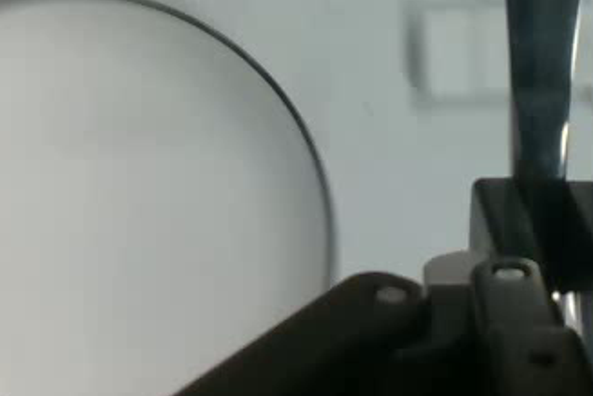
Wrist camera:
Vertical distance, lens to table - 0.420 m
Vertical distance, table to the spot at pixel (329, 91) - 0.000 m
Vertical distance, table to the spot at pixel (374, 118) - 0.000 m
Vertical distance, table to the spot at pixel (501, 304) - 0.294 m
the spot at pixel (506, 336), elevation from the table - 0.304 m
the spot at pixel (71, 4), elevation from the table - 0.016 m
